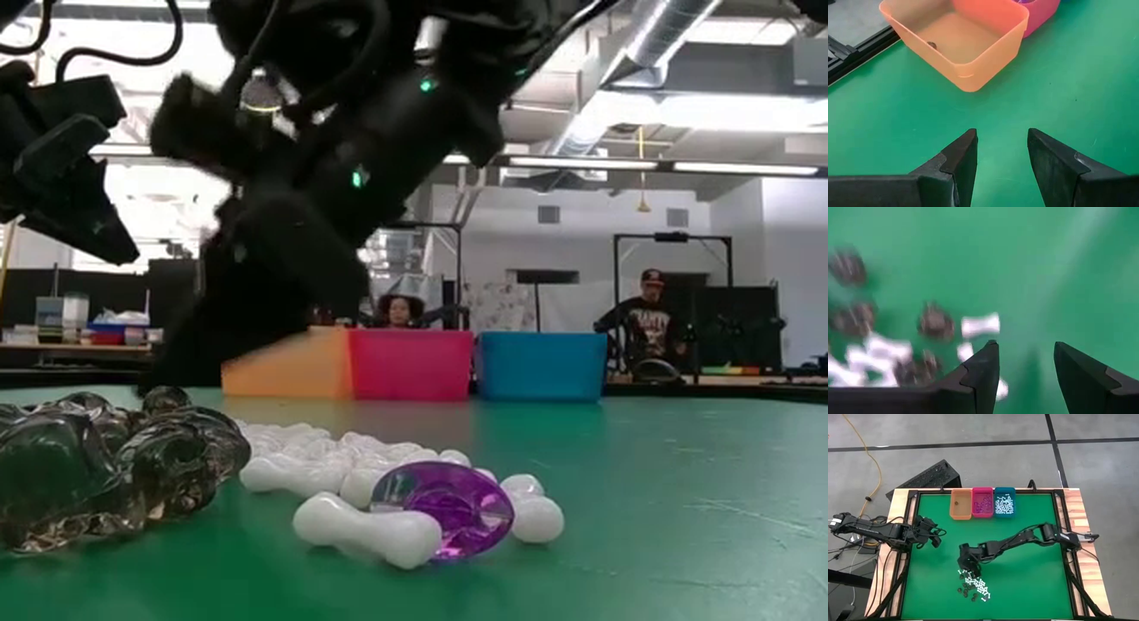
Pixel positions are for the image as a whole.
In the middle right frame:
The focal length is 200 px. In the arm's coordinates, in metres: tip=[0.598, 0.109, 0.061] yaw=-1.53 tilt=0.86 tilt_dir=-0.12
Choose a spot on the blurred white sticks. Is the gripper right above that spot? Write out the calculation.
Blurred white sticks: at (980, 324)
Going straight down, the gripper lands at: (1018, 360)
Offset right in the image ≈ -0.027 m
Offset up in the image ≈ 0.022 m
Image right, in the arm's axes = (cos(yaw), sin(yaw)) = (cos(-1.53), sin(-1.53)) = (0.041, -0.999)
Image up, in the arm's axes = (-sin(yaw), cos(yaw)) = (0.999, 0.041)
Move = offset right × image right + offset up × image up = -0.027 × (0.041, -0.999) + 0.022 × (0.999, 0.041) = (0.021, 0.028) m
New position = tip + move = (0.598, 0.109) + (0.021, 0.028) = (0.619, 0.137) m
Length of the move = √(0.021² + 0.028²) = 0.035 m
Lined up (within 0.02 m)? 0.035 ≥ 0.02, so no
